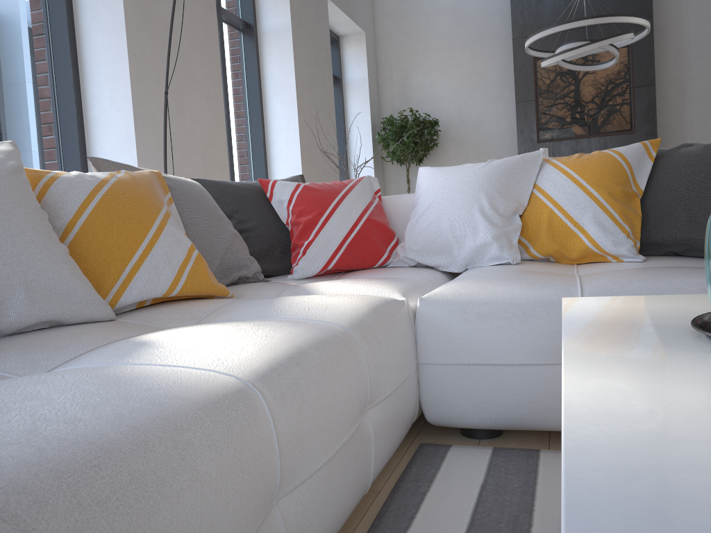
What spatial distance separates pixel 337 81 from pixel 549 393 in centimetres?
680

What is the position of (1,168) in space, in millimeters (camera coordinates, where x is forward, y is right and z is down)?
(1304, -751, -208)

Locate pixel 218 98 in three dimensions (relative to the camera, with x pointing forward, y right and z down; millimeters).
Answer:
(4263, -949, -1166)

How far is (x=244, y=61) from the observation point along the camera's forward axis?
5.61m

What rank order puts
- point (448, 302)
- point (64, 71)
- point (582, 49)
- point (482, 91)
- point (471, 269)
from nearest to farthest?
point (448, 302), point (471, 269), point (64, 71), point (582, 49), point (482, 91)

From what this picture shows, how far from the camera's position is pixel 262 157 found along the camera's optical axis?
18.5 ft

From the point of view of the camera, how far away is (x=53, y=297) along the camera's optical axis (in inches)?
49.2

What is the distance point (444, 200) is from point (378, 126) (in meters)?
6.00

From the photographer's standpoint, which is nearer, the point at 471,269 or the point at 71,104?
the point at 471,269

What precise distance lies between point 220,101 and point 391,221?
2.26 meters

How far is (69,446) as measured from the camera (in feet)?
1.86

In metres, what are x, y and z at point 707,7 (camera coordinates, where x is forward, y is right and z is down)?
(6.84, 3.91, -2.88)

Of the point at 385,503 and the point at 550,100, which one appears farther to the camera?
the point at 550,100

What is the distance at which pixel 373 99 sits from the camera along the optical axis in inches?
309

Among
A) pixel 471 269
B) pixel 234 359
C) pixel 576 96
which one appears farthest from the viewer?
pixel 576 96

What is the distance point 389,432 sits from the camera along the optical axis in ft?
4.40

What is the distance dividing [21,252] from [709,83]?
24.9 ft

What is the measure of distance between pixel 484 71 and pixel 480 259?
6123 mm

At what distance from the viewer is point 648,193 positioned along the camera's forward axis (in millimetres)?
2060

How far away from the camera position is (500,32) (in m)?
7.56

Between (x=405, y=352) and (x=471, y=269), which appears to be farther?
(x=471, y=269)

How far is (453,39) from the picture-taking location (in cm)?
774

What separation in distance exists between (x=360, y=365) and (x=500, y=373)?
1.69 ft
